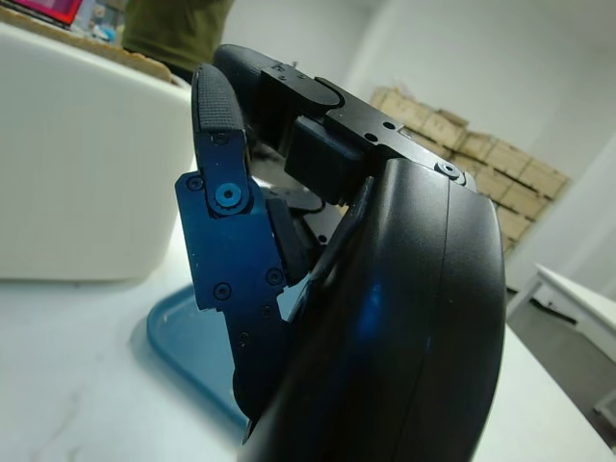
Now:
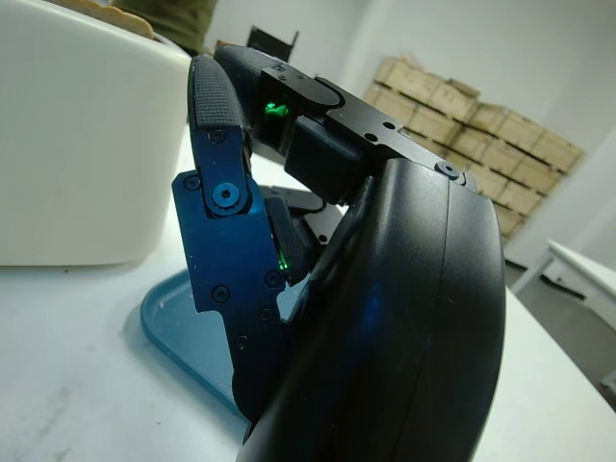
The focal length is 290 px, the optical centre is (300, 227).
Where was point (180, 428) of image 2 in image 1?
[182, 433]
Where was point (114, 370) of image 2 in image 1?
[121, 377]
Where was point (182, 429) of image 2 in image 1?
[184, 434]
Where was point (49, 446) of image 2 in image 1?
[62, 446]
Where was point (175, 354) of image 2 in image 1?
[179, 364]
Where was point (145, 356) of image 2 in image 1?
[150, 366]
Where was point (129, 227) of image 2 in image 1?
[139, 244]
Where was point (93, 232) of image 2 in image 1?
[106, 248]
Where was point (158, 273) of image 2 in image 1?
[162, 289]
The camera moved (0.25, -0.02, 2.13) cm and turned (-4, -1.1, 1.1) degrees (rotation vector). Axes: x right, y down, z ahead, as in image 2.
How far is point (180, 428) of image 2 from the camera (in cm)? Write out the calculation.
Same point in image 1: (182, 433)
Lens distortion: small
With the camera's turn undone = (182, 433) rotated by (4, 1.1, -1.1) degrees = (197, 405)
Shift in y = 405 - 428 = -23 px
Pixels from centre = 405 - 227 = 178 px
Depth = (focal length * move down - pixels from centre * move ahead) / shift = (290 * (-0.02) - 178 * 2.13) / (-23) = (-5.8 - 379.14) / (-23) = -384.94 / (-23) = 16.7 cm
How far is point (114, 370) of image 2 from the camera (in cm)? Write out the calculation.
Same point in image 1: (121, 377)
Lens distortion: small
With the camera's turn undone = (121, 377) rotated by (4, 1.1, -1.1) degrees = (137, 354)
Shift in x = 137 - 114 = 23 px
Pixels from centre = 137 - 300 = -163 px
Depth = (focal length * move right - pixels from centre * move ahead) / shift = (290 * 0.25 - (-163) * 2.13) / 23 = (72.5 - (-347.19)) / 23 = 419.69 / 23 = 18.2 cm
